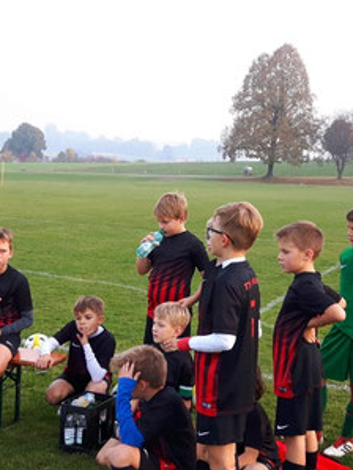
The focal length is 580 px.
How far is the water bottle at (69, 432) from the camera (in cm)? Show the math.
Opposite edges: (70, 414), (68, 446)
True size ≈ 26.2 cm
Size in the image = √((70 − 68)² + (446 − 414)²) = 32 px
Distance from the camera = focal length × true size / size in the image = 580 × 26.2 / 32 = 474.9 cm
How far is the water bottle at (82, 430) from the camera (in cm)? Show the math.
Opposite edges: (82, 414), (80, 445)
True size ≈ 25.5 cm
Size in the image = √((82 − 80)² + (445 − 414)²) = 31 px
Distance from the camera = focal length × true size / size in the image = 580 × 25.5 / 31 = 477.1 cm
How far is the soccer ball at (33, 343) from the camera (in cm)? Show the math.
Opposite edges: (23, 341), (46, 341)
True size ≈ 24.8 cm
Size in the image = 46 − 23 = 23 px
Distance from the camera = focal length × true size / size in the image = 580 × 24.8 / 23 = 625.4 cm
